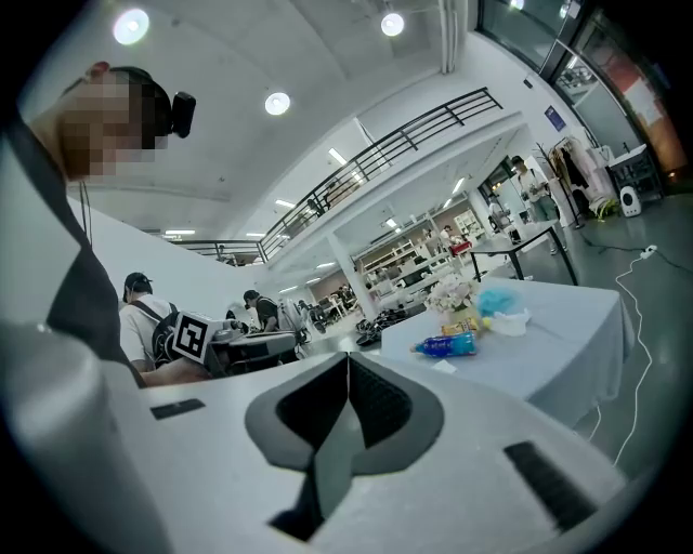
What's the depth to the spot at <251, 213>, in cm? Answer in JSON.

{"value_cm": 551.6}

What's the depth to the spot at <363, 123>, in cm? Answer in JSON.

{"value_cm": 341.1}

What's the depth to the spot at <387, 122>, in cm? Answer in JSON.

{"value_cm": 317.5}

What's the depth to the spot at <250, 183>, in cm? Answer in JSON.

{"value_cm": 433.5}

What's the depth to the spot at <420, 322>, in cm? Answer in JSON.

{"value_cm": 76.1}

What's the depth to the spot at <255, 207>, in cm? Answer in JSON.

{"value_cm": 528.6}

